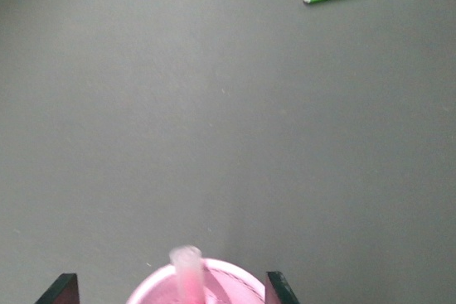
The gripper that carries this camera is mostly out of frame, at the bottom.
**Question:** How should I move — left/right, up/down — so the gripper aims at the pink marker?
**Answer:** right 0.6 centimeters / up 1.4 centimeters

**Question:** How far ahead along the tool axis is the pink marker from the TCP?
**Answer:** 1.5 centimeters

